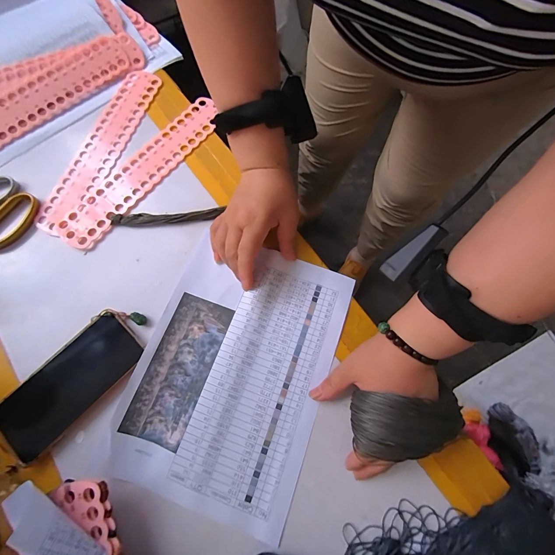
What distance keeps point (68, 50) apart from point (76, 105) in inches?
3.37

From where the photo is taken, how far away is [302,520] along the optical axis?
1.070ft

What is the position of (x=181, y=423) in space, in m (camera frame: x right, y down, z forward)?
(-0.106, 0.161, 0.331)

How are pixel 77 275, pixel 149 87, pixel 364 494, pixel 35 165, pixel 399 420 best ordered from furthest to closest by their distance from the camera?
1. pixel 149 87
2. pixel 35 165
3. pixel 77 275
4. pixel 364 494
5. pixel 399 420

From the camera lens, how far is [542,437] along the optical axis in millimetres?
889

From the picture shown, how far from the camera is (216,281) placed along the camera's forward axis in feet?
1.25

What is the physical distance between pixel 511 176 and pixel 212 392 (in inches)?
54.65

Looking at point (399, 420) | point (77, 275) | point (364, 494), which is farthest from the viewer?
point (77, 275)

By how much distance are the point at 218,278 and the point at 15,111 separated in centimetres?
39.1

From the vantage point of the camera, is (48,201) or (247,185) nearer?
(247,185)

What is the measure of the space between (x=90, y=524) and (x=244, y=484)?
0.461 ft

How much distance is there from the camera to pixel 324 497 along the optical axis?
1.081 ft

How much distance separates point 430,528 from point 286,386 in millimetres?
198

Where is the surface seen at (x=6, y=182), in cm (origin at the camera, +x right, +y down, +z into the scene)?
(-37.1, -13.0, 41.0)

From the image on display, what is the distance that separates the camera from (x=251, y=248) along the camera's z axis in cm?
33.4

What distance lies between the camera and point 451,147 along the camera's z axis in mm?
499

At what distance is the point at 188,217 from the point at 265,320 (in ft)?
0.56

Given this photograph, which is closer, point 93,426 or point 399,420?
point 399,420

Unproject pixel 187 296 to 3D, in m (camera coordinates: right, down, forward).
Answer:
(-0.112, 0.024, 0.373)

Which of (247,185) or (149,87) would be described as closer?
(247,185)

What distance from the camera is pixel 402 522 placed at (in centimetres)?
30.4

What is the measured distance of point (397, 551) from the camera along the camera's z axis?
0.967 ft

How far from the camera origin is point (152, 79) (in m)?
0.48
